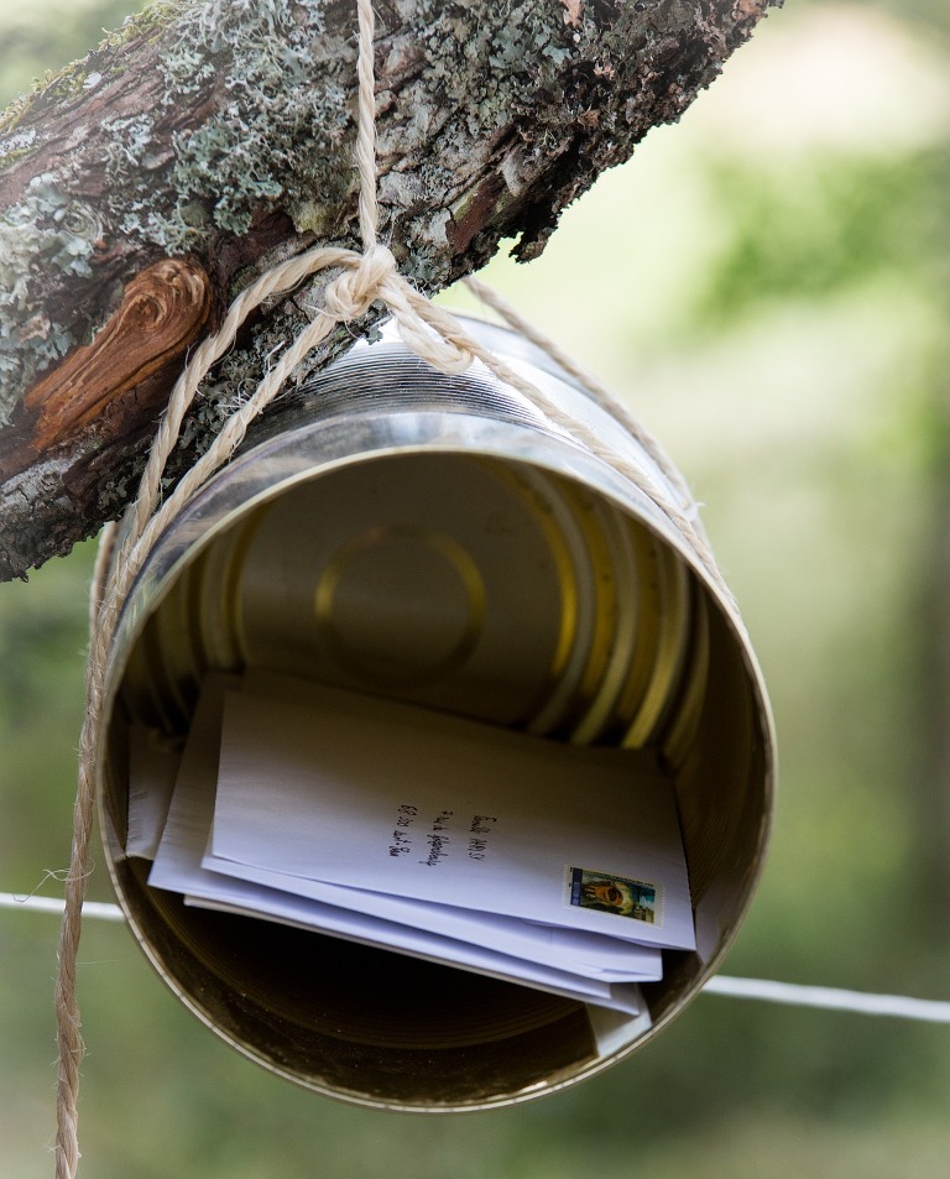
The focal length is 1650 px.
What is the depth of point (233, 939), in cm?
37.7
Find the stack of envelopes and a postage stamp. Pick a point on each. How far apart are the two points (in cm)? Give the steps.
Stack of envelopes: pixel (418, 835), depth ≈ 38.7 cm
Postage stamp: pixel (615, 895), depth ≈ 37.4 cm
Offset in the image plane ≈ 4.6 cm
Depth offset = 38.7 − 37.4 = 1.3 cm
Straight-line distance = √(offset in the image plane² + depth offset²) = √(4.6² + 1.3²) = 4.8 cm
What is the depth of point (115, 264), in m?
0.349
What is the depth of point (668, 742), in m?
0.443
